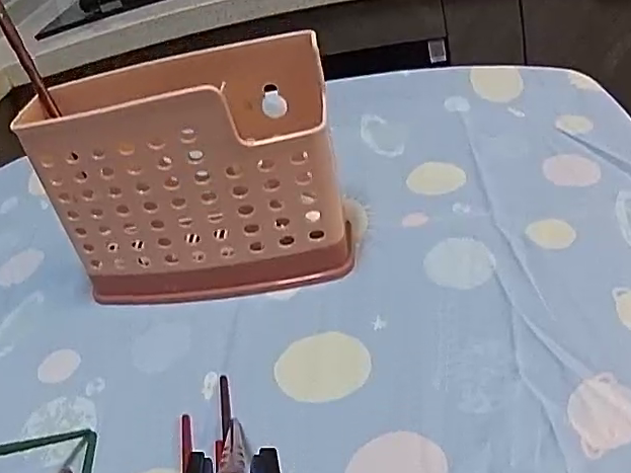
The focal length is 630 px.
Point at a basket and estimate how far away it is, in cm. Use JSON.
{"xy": [187, 174], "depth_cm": 35.8}
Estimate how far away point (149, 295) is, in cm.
43.1
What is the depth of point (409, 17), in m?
0.809
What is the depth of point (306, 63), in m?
0.355
